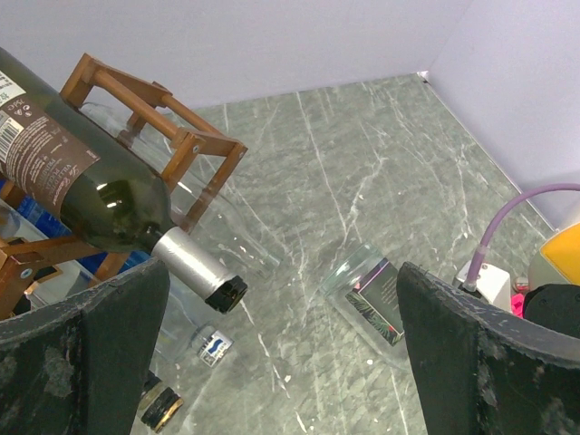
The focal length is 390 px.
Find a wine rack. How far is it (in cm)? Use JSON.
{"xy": [16, 262], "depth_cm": 23.5}
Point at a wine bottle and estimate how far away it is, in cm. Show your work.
Location: (91, 183)
Endpoints: (51, 212), (111, 138)
Size in pixels = √((111 − 51)² + (212 − 138)²) = 95 px
Physical size ≈ 6.5 cm
Distance from the camera = focal length × physical size / size in pixels = 390 × 6.5 / 95 = 26.7 cm
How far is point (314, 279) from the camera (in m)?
0.549
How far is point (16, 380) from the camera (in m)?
0.065
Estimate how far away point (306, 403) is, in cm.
45.9
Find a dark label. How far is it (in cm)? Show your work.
Location: (30, 147)
Endpoints: (13, 180), (59, 125)
Size in pixels = √((59 − 13)² + (180 − 125)²) = 72 px
Physical size ≈ 5.1 cm
Distance from the camera = focal length × physical size / size in pixels = 390 × 5.1 / 72 = 27.6 cm
